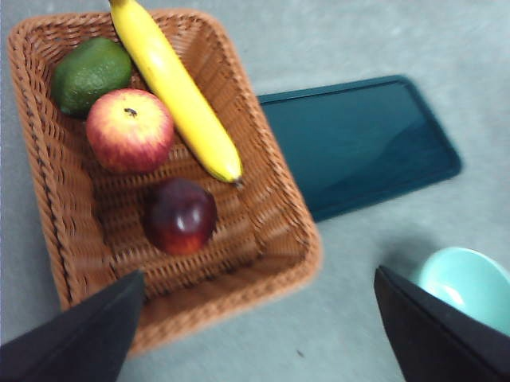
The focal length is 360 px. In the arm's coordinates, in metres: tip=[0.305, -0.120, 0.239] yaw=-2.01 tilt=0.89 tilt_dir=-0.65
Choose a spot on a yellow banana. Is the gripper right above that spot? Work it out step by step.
Yellow banana: at (167, 77)
Spot straight below the gripper: (201, 347)
Error right in the image ≈ -0.054 m
Error up in the image ≈ 0.220 m
Image right, in the arm's axes = (cos(yaw), sin(yaw)) = (cos(-2.01), sin(-2.01)) = (-0.425, -0.905)
Image up, in the arm's axes = (-sin(yaw), cos(yaw)) = (0.905, -0.425)
Move = error right × image right + error up × image up = -0.054 × (-0.425, -0.905) + 0.220 × (0.905, -0.425) = (0.222, -0.045) m
New position = tip + move = (0.305, -0.120) + (0.222, -0.045) = (0.527, -0.165) m
Length of the move = √(0.222² + (-0.045)²) = 0.227 m
Lined up (within 0.02 m)? 0.227 ≥ 0.02, so no
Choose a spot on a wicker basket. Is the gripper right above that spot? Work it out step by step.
Wicker basket: at (263, 252)
Spot straight below the gripper: (201, 347)
Error right in the image ≈ 0.051 m
Error up in the image ≈ 0.080 m
Image right, in the arm's axes = (cos(yaw), sin(yaw)) = (cos(-2.01), sin(-2.01)) = (-0.425, -0.905)
Image up, in the arm's axes = (-sin(yaw), cos(yaw)) = (0.905, -0.425)
Move = error right × image right + error up × image up = 0.051 × (-0.425, -0.905) + 0.080 × (0.905, -0.425) = (0.051, -0.080) m
New position = tip + move = (0.305, -0.120) + (0.051, -0.080) = (0.356, -0.200) m
Length of the move = √(0.051² + (-0.080)²) = 0.095 m
Lined up (within 0.02 m)? 0.095 ≥ 0.02, so no
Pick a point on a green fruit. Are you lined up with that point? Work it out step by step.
Green fruit: at (96, 69)
Spot straight below the gripper: (201, 347)
Error right in the image ≈ -0.112 m
Error up in the image ≈ 0.213 m
Image right, in the arm's axes = (cos(yaw), sin(yaw)) = (cos(-2.01), sin(-2.01)) = (-0.425, -0.905)
Image up, in the arm's axes = (-sin(yaw), cos(yaw)) = (0.905, -0.425)
Move = error right × image right + error up × image up = -0.112 × (-0.425, -0.905) + 0.213 × (0.905, -0.425) = (0.240, 0.011) m
New position = tip + move = (0.305, -0.120) + (0.240, 0.011) = (0.545, -0.109) m
Length of the move = √(0.240² + 0.011²) = 0.240 m
Lined up (within 0.02 m)? 0.240 ≥ 0.02, so no
